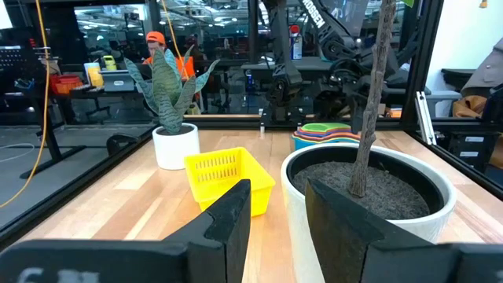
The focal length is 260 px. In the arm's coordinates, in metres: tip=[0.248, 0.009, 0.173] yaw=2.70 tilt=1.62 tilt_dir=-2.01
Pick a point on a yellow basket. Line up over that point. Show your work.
Yellow basket: at (217, 168)
Spot straight below the gripper: below the image
Error right in the image ≈ -0.080 m
Error up in the image ≈ 0.339 m
Image right, in the arm's axes = (cos(yaw), sin(yaw)) = (cos(2.70), sin(2.70)) = (-0.904, 0.427)
Image up, in the arm's axes = (-sin(yaw), cos(yaw)) = (-0.427, -0.904)
Move = error right × image right + error up × image up = -0.080 × (-0.904, 0.427) + 0.339 × (-0.427, -0.904) = (-0.072, -0.341) m
New position = tip + move = (0.248, 0.009) + (-0.072, -0.341) = (0.176, -0.332) m
Distance to move = √((-0.072)² + (-0.341)²) = 0.349 m
Already lined up (within 0.02 m)? 0.349 ≥ 0.02, so no
